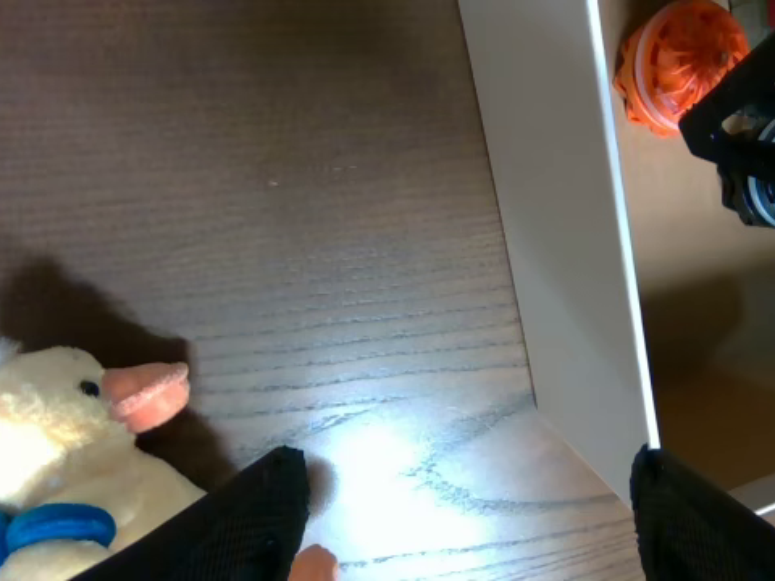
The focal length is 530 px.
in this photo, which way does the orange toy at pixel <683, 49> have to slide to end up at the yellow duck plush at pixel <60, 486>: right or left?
left
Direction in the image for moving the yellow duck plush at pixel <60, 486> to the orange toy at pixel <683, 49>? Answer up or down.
up
